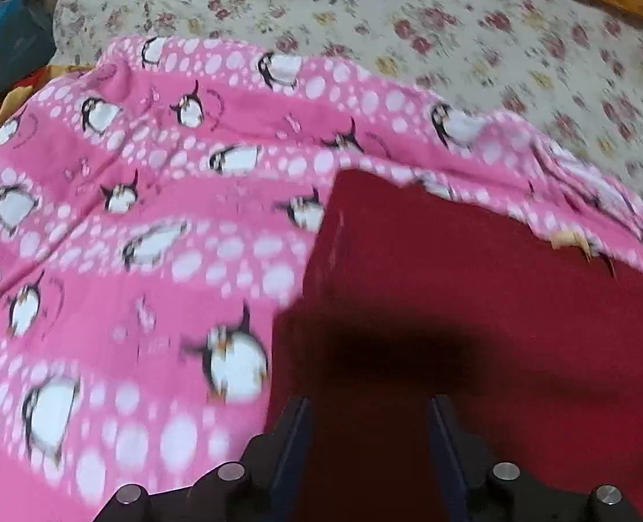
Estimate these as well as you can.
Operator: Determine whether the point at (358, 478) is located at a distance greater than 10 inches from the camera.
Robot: no
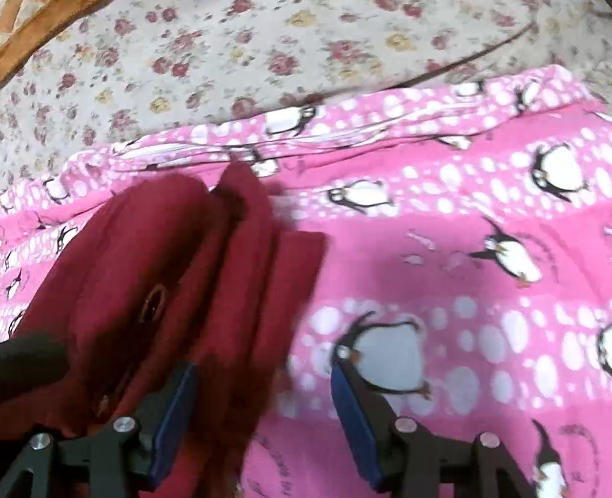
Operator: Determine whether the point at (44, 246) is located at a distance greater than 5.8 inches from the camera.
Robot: yes
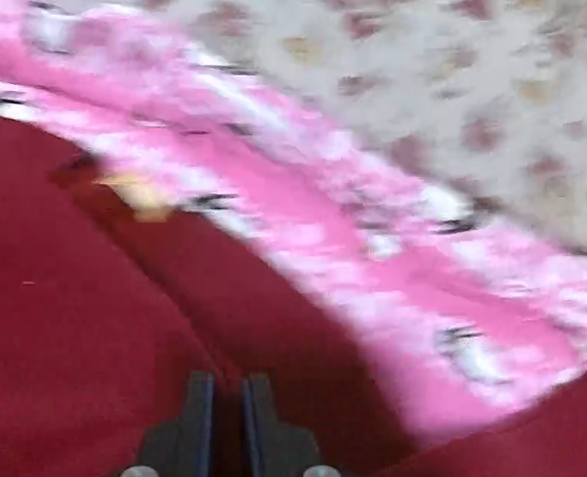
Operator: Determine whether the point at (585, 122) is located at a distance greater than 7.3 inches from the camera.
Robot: yes
